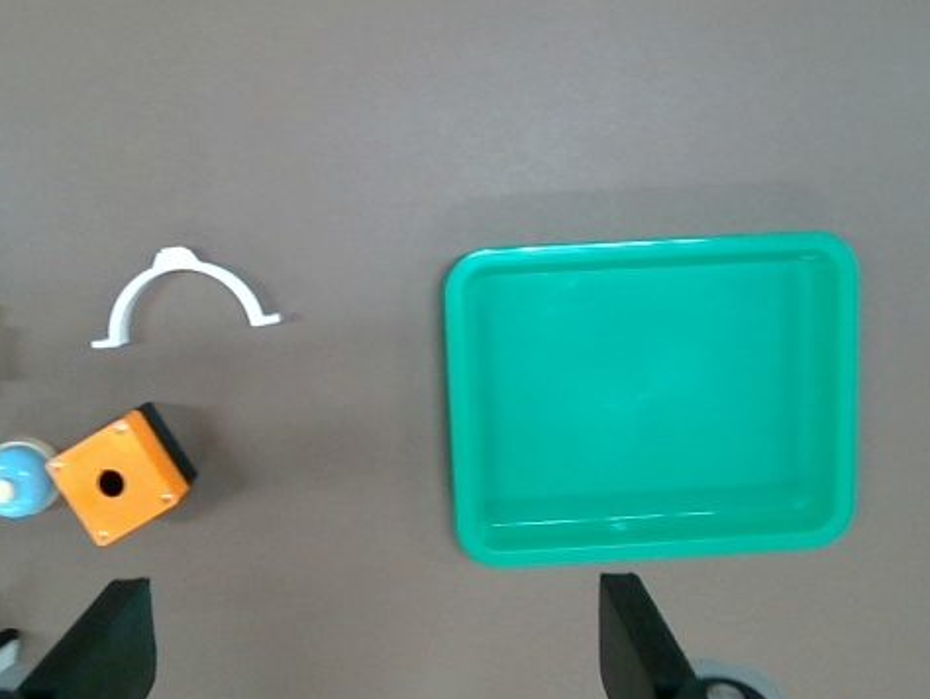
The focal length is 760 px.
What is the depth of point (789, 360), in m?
0.63
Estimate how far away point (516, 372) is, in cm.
63.0
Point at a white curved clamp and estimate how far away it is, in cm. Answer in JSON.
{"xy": [171, 260], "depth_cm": 60.3}
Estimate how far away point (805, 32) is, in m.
0.60
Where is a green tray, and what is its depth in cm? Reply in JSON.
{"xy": [654, 393], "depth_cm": 63.3}
